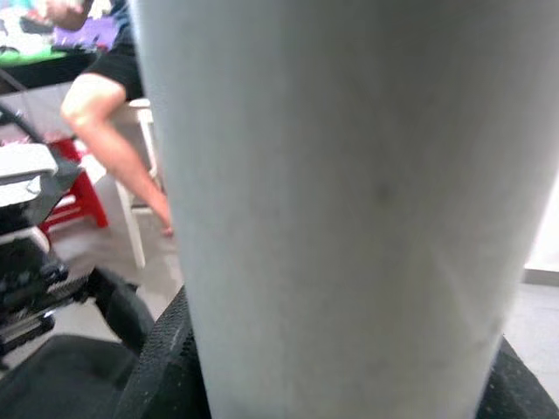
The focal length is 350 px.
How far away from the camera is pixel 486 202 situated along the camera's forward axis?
4.6 cm

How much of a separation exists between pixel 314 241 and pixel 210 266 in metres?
0.018

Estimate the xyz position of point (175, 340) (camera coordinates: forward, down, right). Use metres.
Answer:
(0.067, 0.025, -0.019)

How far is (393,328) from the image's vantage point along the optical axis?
2.04 inches

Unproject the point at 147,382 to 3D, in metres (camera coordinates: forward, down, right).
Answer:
(0.061, 0.030, -0.023)

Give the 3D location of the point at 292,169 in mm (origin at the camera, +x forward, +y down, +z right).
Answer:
(45, -5, 2)

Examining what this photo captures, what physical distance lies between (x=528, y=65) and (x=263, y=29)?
30mm

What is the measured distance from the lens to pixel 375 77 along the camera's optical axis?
0.040 metres

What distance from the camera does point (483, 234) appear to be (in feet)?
0.157

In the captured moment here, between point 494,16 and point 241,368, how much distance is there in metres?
0.061

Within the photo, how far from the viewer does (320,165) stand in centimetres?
4.4

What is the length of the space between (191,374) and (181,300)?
16 millimetres

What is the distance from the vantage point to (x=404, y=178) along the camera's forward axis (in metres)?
0.043

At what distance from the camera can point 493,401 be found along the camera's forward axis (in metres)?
0.063

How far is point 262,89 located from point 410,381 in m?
0.050

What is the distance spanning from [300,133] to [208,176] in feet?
0.048

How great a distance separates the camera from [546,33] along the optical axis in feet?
0.128

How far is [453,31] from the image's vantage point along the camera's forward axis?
38 mm
